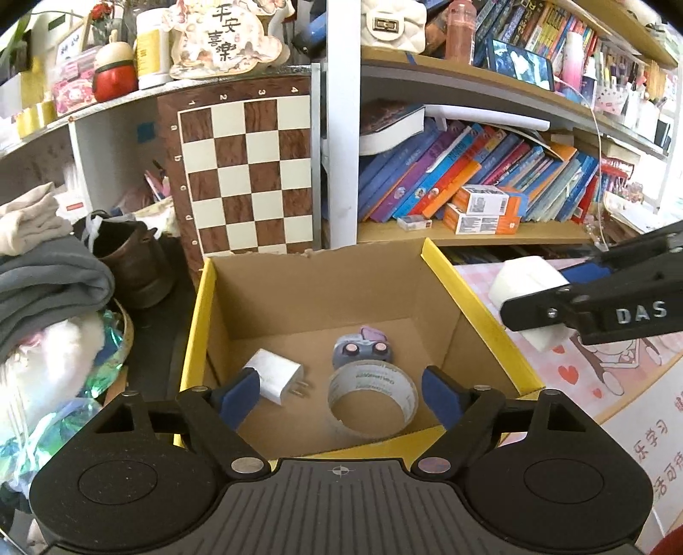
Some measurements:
[request] Straight-line distance, pixel column 528, row 490 to the upright chessboard at column 248, row 170 (cm)?
[reply] Approximately 31.2 cm
[request] How far off is pixel column 602, row 317 from pixel column 111, row 206 (cm)?
[reply] Approximately 66.7 cm
[request] Camera-to-upright chessboard at column 248, row 170 range (cm)?
[reply] Approximately 28.2 cm
[request] quick q: pixel column 528, row 490 under 2.1 cm from the cam? Yes or no?
[reply] No
[request] Work out how far pixel column 153, row 52 is from pixel column 201, row 430. Use cm.
[reply] Approximately 47.4 cm
[request] Along the viewing direction, how far away is pixel column 201, row 430 (cm)?
[reply] Approximately 7.1 cm
